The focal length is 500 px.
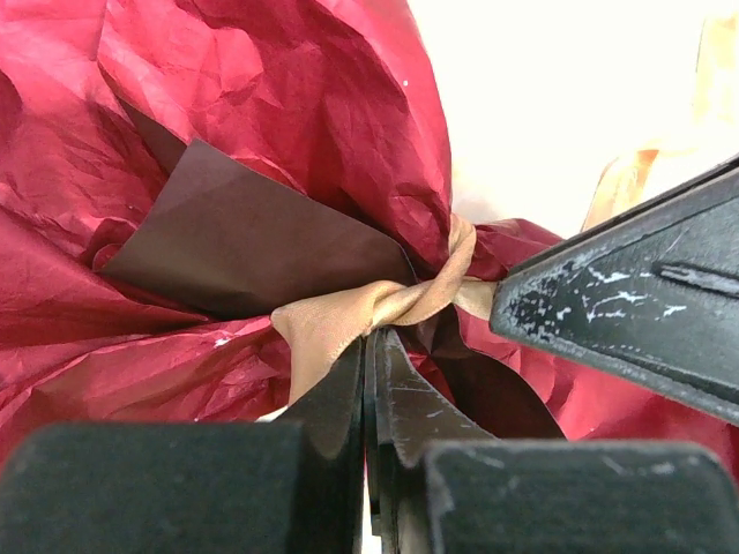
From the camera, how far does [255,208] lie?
0.139 metres

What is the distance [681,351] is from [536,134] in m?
0.182

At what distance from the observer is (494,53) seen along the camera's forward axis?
26.0cm

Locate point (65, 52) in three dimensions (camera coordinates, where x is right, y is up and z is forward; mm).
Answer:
(-114, 84, 186)

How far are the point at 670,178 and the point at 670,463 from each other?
0.294 m

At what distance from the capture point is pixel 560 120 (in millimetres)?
263

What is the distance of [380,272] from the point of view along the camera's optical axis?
147 mm

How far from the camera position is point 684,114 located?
292 mm

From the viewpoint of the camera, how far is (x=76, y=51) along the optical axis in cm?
18.7

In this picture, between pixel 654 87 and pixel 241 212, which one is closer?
pixel 241 212

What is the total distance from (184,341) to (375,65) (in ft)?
0.319

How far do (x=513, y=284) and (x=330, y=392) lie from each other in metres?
0.048

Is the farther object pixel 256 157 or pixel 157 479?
pixel 256 157

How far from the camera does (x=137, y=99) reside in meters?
0.173

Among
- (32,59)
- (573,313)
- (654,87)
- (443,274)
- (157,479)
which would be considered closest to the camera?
(157,479)

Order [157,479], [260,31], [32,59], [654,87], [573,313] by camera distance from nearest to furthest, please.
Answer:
[157,479]
[573,313]
[260,31]
[32,59]
[654,87]

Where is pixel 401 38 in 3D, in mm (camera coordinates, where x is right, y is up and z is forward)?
(9, 67, 140)

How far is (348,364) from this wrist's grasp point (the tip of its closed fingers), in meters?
0.035

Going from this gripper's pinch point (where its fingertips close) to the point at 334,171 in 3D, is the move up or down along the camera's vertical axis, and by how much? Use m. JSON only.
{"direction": "up", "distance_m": 0.053}

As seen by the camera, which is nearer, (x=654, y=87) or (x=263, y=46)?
(x=263, y=46)

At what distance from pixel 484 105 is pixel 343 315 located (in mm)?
166

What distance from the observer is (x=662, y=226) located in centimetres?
9.6

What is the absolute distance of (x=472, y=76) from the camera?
25.2 cm

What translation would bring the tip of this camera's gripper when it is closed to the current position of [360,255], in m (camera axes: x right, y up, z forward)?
(-0.004, 0.025, -0.005)

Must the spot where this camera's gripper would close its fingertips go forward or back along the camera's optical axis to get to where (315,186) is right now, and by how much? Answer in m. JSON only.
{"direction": "forward", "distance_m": 0.020}

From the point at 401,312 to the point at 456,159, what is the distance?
12.6 cm

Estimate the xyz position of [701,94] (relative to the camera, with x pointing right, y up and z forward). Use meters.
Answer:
(0.203, 0.112, 0.300)
